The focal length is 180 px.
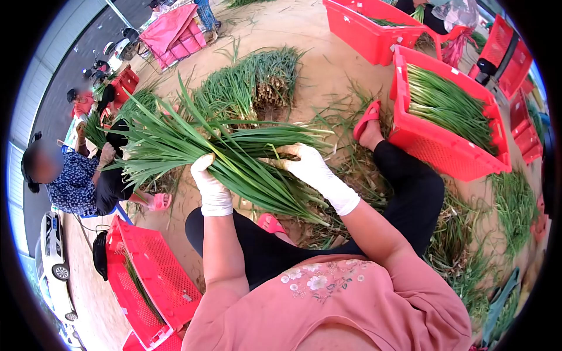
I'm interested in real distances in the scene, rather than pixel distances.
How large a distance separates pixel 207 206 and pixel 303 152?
22.1cm

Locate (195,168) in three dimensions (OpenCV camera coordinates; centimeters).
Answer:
(-15.8, -1.0, 30.5)

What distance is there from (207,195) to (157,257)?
65.5cm

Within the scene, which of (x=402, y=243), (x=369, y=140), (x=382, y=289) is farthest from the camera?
(x=369, y=140)

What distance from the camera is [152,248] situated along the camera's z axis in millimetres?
663

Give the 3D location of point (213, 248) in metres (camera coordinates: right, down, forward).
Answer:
(-0.138, 0.149, 0.323)

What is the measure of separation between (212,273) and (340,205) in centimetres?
29.3

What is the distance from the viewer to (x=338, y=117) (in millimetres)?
798

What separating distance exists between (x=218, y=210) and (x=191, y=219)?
0.136 m

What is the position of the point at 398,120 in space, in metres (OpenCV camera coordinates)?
(0.365, -0.170, 0.458)

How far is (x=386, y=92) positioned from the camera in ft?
2.546

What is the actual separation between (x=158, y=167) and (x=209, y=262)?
0.222m

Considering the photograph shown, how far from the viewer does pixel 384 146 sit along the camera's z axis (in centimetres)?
61.1

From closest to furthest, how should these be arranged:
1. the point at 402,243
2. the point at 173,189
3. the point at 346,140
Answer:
the point at 402,243
the point at 346,140
the point at 173,189

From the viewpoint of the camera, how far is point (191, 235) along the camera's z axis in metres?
0.390

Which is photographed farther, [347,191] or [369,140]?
[369,140]

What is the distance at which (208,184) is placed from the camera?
32.1 cm

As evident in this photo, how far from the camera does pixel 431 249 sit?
1.602ft

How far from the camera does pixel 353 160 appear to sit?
711 millimetres

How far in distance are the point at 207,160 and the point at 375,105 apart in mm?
724

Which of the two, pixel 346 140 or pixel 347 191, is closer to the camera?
pixel 347 191

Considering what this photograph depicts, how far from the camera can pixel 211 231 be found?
0.329m
